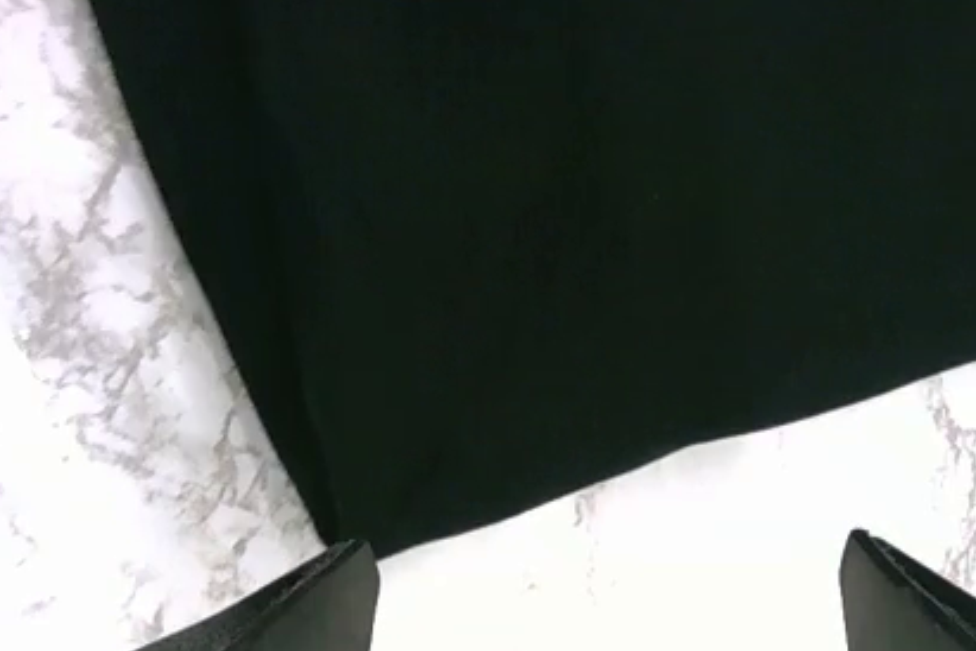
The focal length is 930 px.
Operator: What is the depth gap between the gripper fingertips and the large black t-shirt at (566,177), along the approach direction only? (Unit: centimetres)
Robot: 12.2 centimetres.
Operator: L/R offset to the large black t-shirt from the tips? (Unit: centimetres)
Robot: Left: 1.0 centimetres.
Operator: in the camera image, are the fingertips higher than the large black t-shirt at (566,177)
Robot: No.
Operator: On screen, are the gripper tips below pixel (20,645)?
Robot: No.
